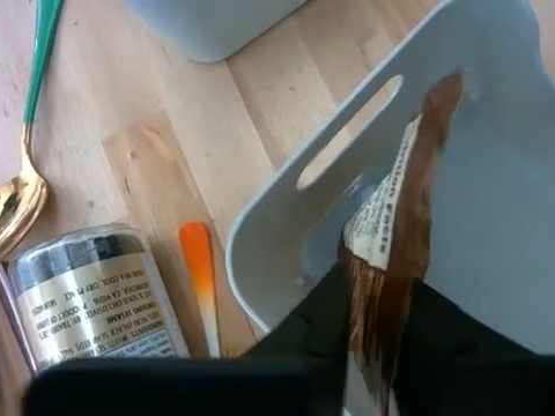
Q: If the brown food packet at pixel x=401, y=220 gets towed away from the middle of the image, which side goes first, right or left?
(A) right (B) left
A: (A) right
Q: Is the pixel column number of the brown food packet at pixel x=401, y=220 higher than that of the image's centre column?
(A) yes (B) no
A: (A) yes
